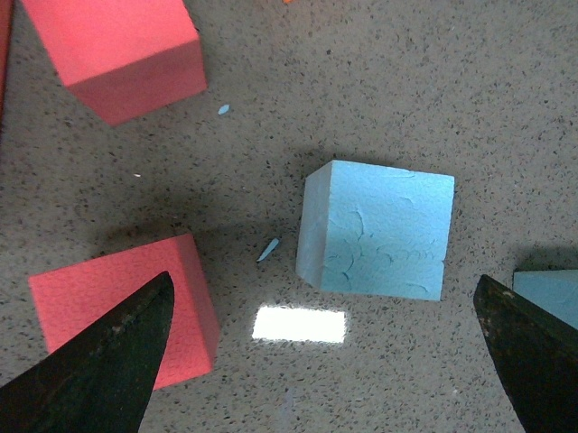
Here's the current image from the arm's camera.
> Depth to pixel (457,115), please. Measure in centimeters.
It's about 24.3 centimeters away.
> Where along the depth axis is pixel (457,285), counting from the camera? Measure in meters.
Maybe 0.238 meters.
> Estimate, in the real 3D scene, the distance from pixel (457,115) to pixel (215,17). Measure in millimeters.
Just about 169 millimeters.
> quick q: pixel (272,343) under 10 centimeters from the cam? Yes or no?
No.
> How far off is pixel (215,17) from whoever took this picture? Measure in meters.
I'd say 0.216 meters.
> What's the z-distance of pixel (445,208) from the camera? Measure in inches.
6.7 inches or so.
